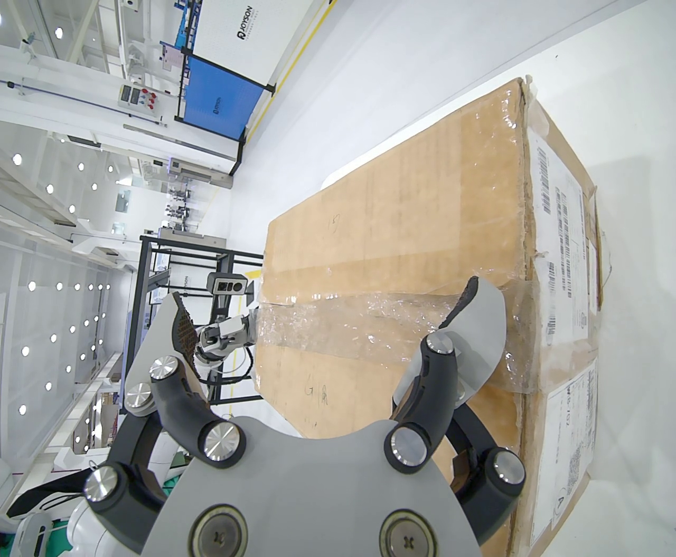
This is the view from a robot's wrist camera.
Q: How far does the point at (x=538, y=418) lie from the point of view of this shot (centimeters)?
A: 9.5 cm
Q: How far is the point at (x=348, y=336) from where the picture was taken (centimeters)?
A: 18.7 cm
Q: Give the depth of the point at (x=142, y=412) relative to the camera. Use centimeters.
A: 7.4 cm
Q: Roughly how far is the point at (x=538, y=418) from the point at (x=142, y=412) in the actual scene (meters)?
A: 0.145 m
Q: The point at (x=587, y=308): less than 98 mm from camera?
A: nope
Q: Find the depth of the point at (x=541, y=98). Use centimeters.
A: 22.1 cm
